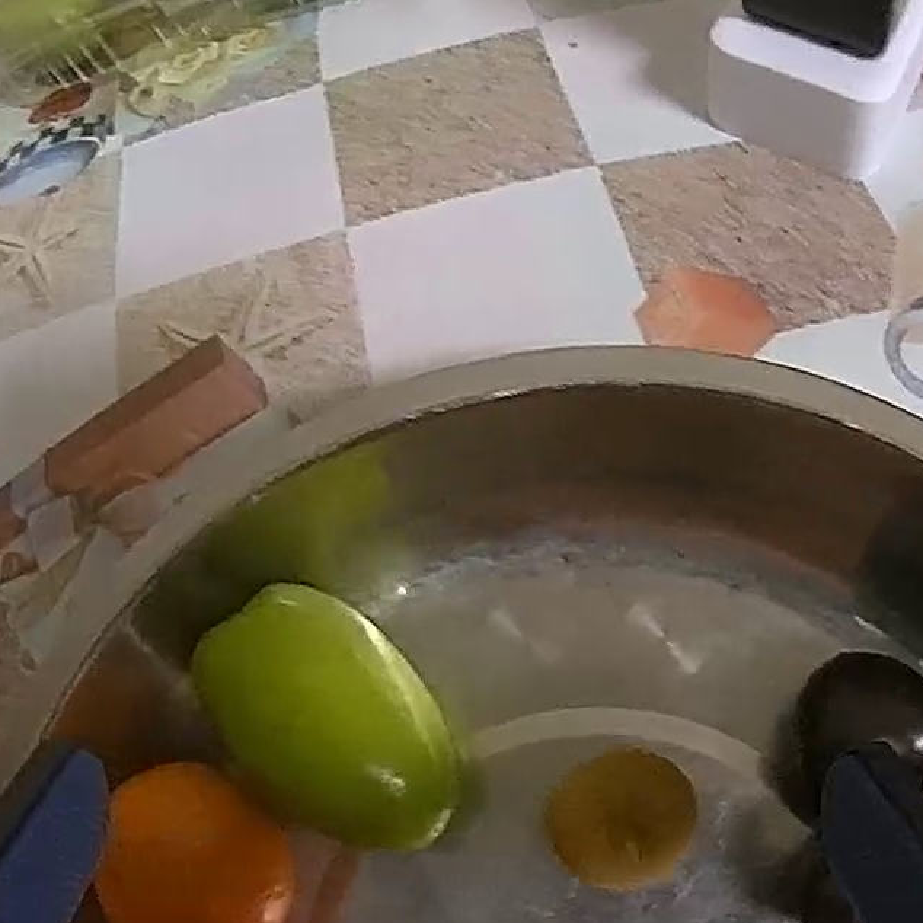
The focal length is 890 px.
what move in the camera's directions, left/right, up/down and forward/back, gets the white block at (808, 89) to where the small yellow fruit at (619, 813) is?
=> Left 5.6 cm, down 15.0 cm, back 4.3 cm.
From the camera's view, to reach the white block at (808, 89), which way must the green mango travel horizontally?
=> Right.
To bring the green mango over to the white block at (808, 89), does the robot need to move it down or up in the image?
=> Up.
To put the dark fruit at (875, 719) where the small yellow fruit at (619, 813) is, should it go right or left in the photo?
=> Left.
